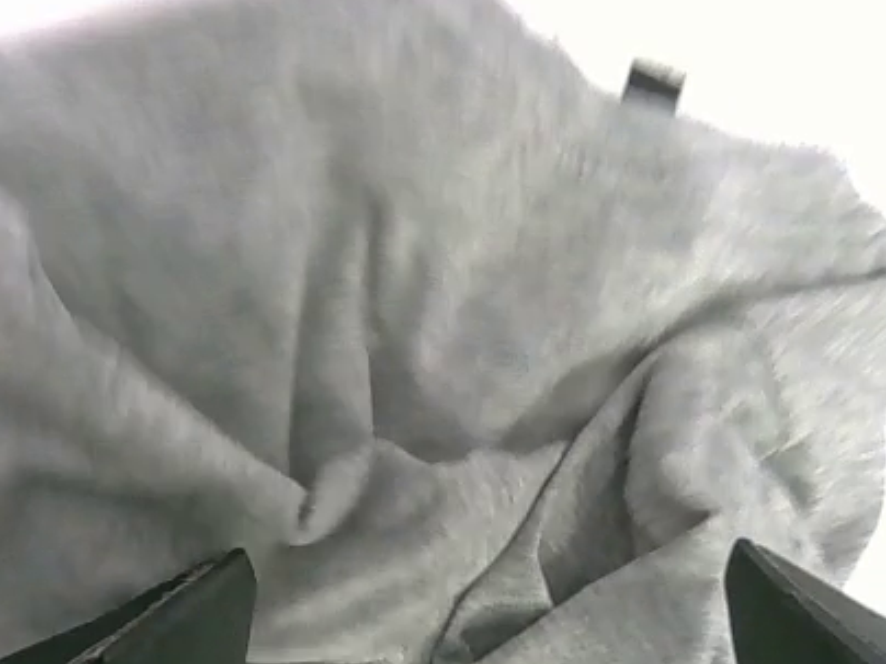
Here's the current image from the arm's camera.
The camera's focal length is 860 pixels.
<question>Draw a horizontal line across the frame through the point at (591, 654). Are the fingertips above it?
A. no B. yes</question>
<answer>B. yes</answer>
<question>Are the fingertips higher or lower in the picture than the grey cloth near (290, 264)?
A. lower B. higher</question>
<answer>A. lower</answer>
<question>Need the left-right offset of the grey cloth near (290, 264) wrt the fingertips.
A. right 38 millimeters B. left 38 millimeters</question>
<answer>B. left 38 millimeters</answer>
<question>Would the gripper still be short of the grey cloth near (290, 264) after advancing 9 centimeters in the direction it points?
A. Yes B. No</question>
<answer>B. No</answer>
